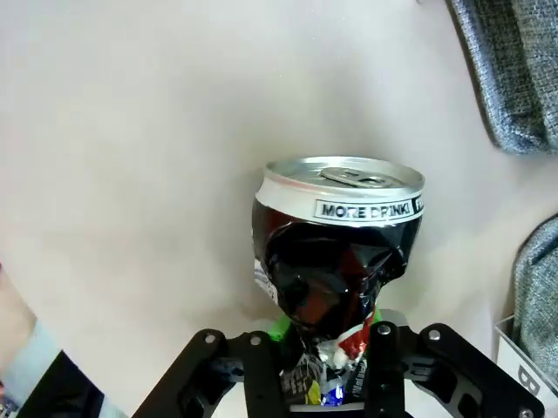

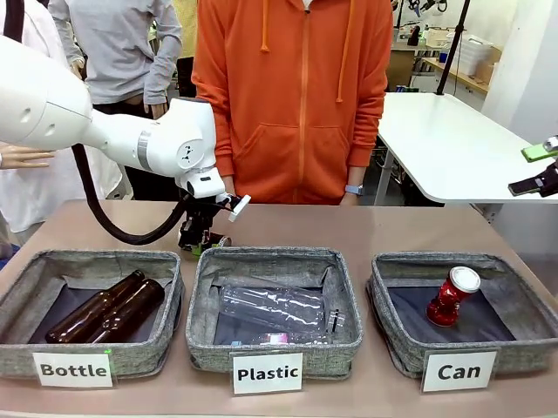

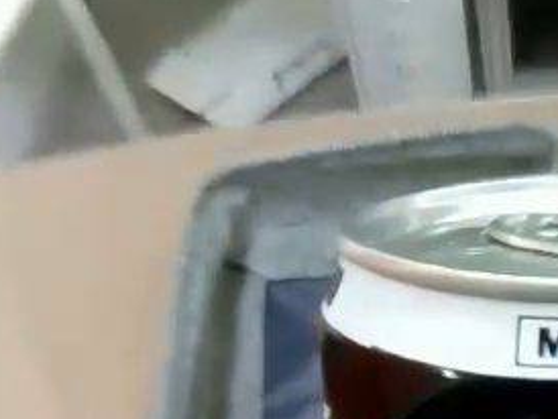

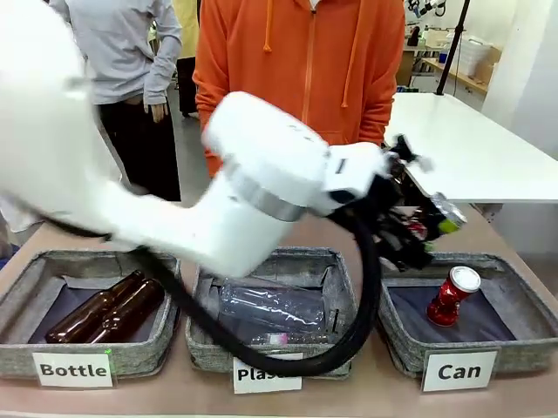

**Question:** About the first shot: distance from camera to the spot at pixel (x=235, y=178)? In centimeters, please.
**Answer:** 13.4 cm

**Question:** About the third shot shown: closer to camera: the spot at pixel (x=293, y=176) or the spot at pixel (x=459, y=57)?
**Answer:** the spot at pixel (x=293, y=176)

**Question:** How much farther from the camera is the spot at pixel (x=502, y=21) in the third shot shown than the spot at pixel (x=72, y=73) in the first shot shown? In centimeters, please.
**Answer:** 135.1 cm

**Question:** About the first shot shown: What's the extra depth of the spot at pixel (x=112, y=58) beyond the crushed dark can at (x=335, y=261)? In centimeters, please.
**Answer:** 2.7 cm

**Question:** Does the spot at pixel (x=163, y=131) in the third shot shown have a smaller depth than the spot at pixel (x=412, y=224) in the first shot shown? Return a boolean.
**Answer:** false

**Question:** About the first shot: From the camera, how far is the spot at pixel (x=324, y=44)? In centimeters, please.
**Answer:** 11.1 cm

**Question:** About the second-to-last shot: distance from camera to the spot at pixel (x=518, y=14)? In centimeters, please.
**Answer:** 160.6 cm

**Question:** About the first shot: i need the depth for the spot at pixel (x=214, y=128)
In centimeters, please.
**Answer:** 12.6 cm

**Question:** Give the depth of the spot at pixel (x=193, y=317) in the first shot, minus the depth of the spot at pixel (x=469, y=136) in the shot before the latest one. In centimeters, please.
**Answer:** -24.0 cm

